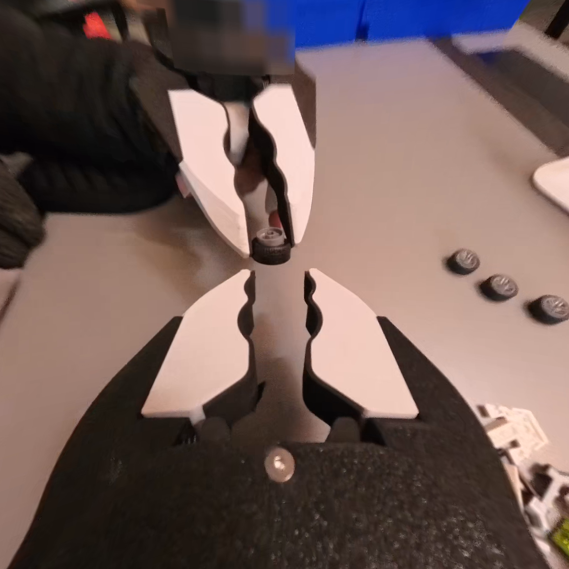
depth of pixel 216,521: 4.1 centimetres
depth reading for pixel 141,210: 25.6 centimetres
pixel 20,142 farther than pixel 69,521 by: 20.6 centimetres
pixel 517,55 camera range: 42.3 centimetres
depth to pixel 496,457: 5.5 centimetres
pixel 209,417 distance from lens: 6.3 centimetres
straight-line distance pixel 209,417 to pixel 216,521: 2.4 centimetres
